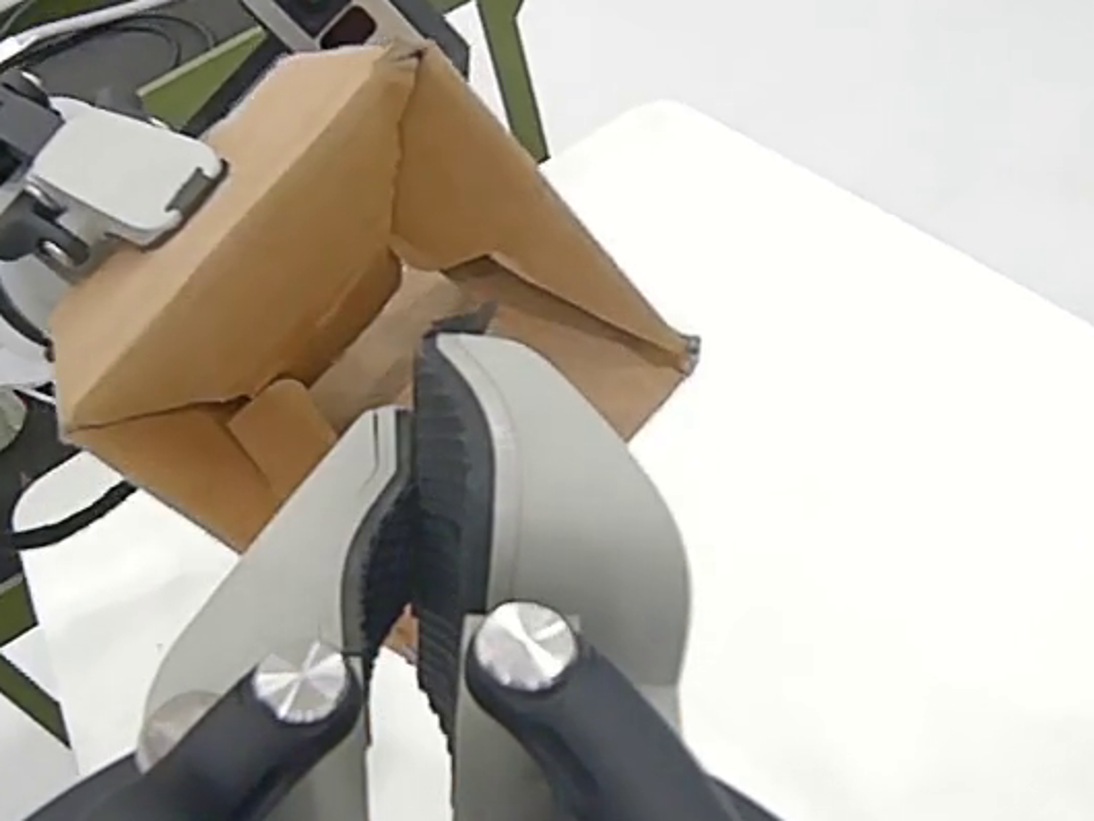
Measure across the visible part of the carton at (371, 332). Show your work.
Actual size ≈ 8.8 cm
Endpoints: (188, 516), (537, 168)
Size in pixels = √((537 − 188)² + (516 − 168)²) = 493 px
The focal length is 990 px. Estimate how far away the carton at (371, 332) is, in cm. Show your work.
Distance from the camera = focal length × actual size / size in pixels = 990 × 8.8 / 493 = 17.7 cm
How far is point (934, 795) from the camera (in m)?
0.403
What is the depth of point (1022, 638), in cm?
42.9
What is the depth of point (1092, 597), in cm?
43.0
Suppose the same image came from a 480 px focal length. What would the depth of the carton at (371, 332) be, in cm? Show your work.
Distance from the camera = focal length × actual size / size in pixels = 480 × 8.8 / 493 = 8.6 cm
